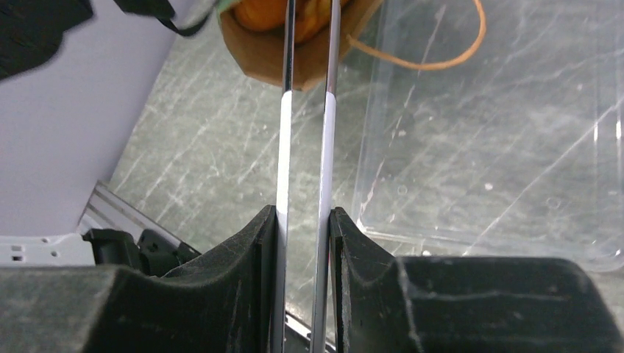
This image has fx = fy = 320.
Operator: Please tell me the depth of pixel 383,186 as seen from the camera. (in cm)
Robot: 38.0 cm.
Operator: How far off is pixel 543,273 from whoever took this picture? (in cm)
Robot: 3.3 cm.
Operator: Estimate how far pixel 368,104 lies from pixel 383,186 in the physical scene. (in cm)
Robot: 11.1 cm.
